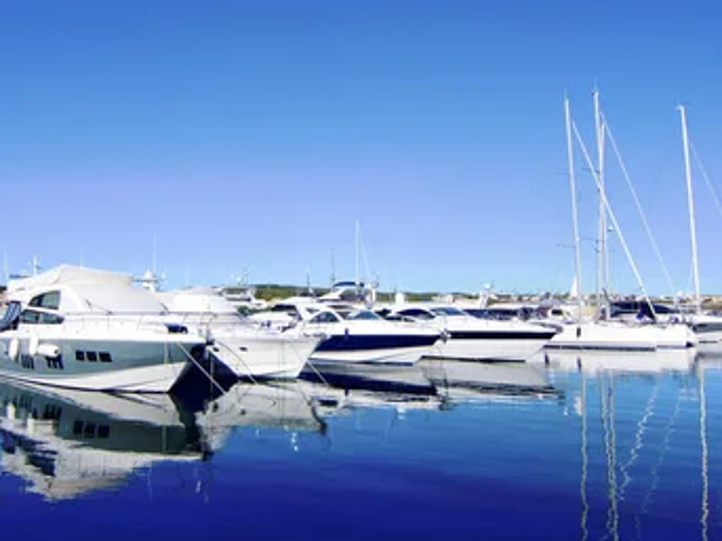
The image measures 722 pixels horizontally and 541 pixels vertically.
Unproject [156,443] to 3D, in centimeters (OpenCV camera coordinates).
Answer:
(-475, 402, 2051)

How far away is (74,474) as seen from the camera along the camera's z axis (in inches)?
665

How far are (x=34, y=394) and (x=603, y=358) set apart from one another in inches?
1257

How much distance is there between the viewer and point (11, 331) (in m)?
33.5

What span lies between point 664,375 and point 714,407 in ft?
37.4

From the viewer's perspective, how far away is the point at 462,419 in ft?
82.2

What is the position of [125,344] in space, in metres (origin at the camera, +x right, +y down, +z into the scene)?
(-7.64, 2.40, 28.53)

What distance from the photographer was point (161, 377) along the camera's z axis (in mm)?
28903

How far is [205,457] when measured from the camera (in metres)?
18.7

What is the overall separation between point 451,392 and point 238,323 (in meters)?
8.97

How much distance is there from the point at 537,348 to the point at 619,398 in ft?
56.4

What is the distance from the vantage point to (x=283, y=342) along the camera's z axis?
1339 inches

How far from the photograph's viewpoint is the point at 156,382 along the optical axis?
29.0 meters

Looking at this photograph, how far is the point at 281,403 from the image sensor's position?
28202mm

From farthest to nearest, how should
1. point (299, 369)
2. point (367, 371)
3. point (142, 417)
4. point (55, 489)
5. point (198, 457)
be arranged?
1. point (367, 371)
2. point (299, 369)
3. point (142, 417)
4. point (198, 457)
5. point (55, 489)

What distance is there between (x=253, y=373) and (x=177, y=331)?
544cm

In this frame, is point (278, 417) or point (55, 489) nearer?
point (55, 489)

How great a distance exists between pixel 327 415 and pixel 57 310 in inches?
472

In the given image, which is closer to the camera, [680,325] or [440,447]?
[440,447]

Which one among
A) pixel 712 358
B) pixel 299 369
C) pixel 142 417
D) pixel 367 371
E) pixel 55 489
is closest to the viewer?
pixel 55 489

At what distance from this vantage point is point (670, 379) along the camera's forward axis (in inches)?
1478

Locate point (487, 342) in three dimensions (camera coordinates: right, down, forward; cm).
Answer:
(677, 387, 4830)

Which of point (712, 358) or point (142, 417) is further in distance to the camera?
point (712, 358)
